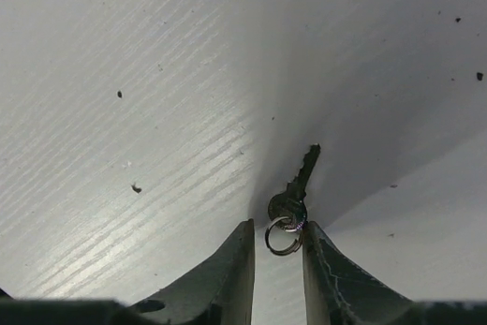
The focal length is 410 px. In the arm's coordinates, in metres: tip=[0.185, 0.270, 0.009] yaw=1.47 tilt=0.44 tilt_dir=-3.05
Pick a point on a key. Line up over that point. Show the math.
Key: at (293, 196)
Where the gripper would land: (277, 225)
Gap right in the picture ≈ 0.006 m
Gap up in the picture ≈ 0.012 m
Picture right, in the arm's axes = (cos(yaw), sin(yaw)) = (cos(1.47), sin(1.47)) = (0.101, 0.995)
Picture up, in the arm's axes = (-sin(yaw), cos(yaw)) = (-0.995, 0.101)
Move = gap right × picture right + gap up × picture up = 0.006 × (0.101, 0.995) + 0.012 × (-0.995, 0.101) = (-0.011, 0.007) m
Goal = tip + move = (0.185, 0.270) + (-0.011, 0.007) = (0.174, 0.277) m
Distance to move = √((-0.011)² + 0.007²) = 0.013 m
Lined up before the move (within 0.02 m)? 0.013 < 0.02, so yes
